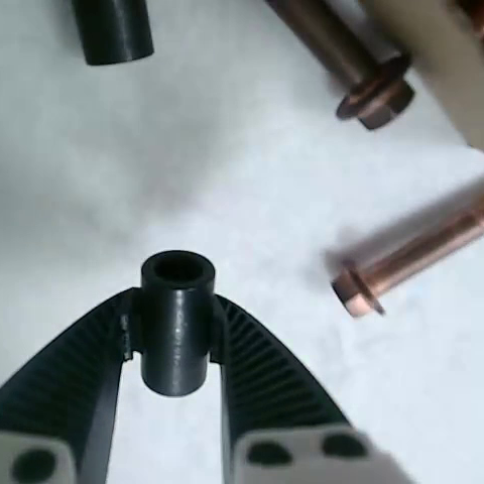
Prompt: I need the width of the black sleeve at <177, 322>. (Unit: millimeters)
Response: Roughly 27 millimetres

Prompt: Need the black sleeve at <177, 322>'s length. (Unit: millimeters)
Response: Roughly 40 millimetres

